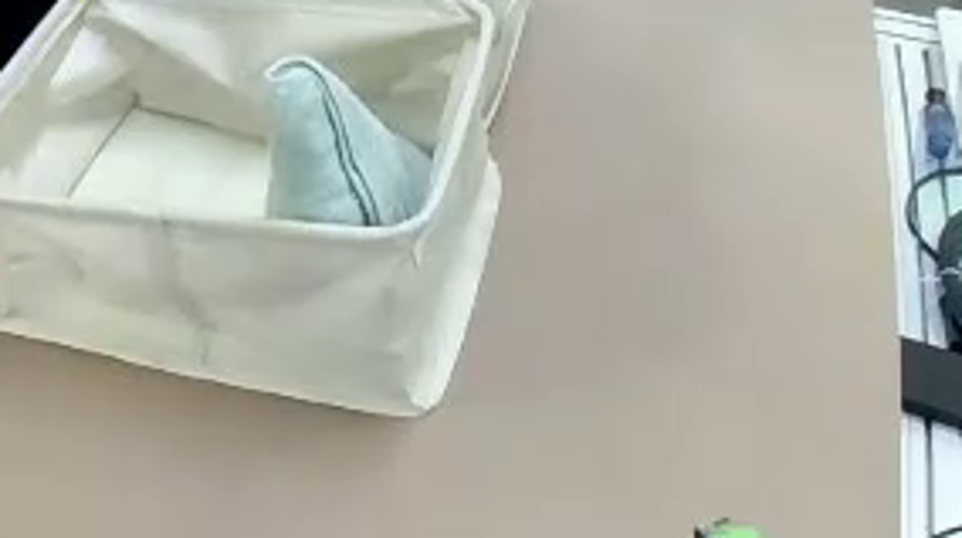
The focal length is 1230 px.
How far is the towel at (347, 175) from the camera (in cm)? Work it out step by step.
Actual span ~ 6.8 cm
Opposite edges: (347, 86), (347, 225)
Apparent span = 225 - 86 = 139 px
Distance = focal length * actual span / apparent span = 1230 * 6.8 / 139 = 60.2 cm
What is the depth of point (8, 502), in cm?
63.7
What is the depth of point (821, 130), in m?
0.82
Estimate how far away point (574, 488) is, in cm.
63.3
